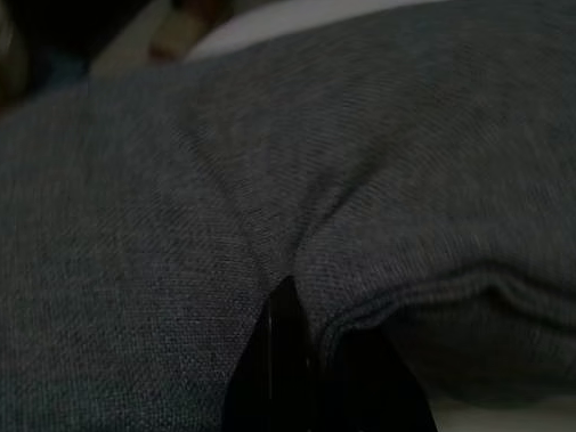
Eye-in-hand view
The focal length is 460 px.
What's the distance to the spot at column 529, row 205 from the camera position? 8.5 cm or so.
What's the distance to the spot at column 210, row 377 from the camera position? 8.6 cm or so.
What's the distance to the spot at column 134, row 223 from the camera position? 10.3 cm or so.
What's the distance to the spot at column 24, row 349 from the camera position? 8.5 cm or so.
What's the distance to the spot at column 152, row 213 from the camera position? 10.4 cm or so.
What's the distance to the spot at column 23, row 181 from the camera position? 11.0 cm or so.
